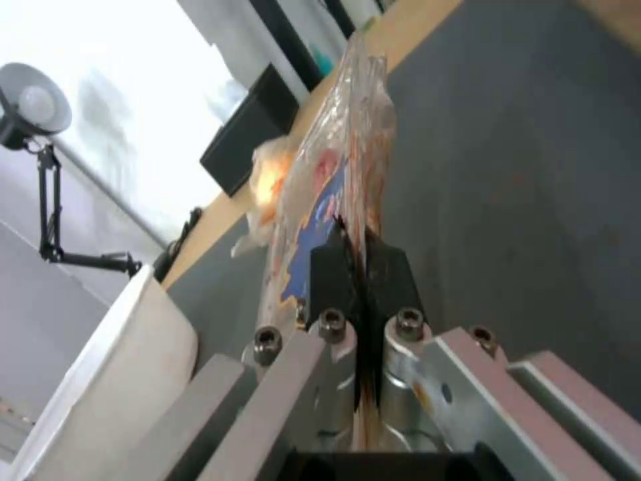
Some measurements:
Need depth of the spot at pixel [390, 427] from the camera. ~10.0 centimeters.
I'd like the distance from the camera to the spot at pixel [43, 274]. ~109.0 centimeters.
The spot at pixel [480, 441] is less than 20 centimeters from camera, true? Yes.
Checking: how far is the spot at pixel [27, 180] from my camera right now? ~96.2 centimeters.
Who's closer to the camera, the spot at pixel [593, 218] or the spot at pixel [480, 177]? The spot at pixel [593, 218].
Quick one: depth of the spot at pixel [341, 29]? ~133.2 centimeters.
What's the length of the vector from the spot at pixel [480, 177] to the spot at pixel [43, 274]? ~136.9 centimeters.
